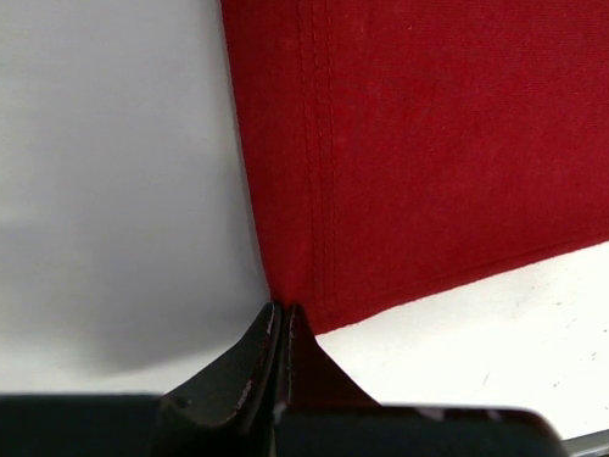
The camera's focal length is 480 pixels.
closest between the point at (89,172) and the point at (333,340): the point at (89,172)
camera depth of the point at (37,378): 0.132 metres
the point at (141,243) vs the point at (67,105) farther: the point at (141,243)
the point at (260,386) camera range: 0.081 metres
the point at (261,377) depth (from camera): 0.086 metres
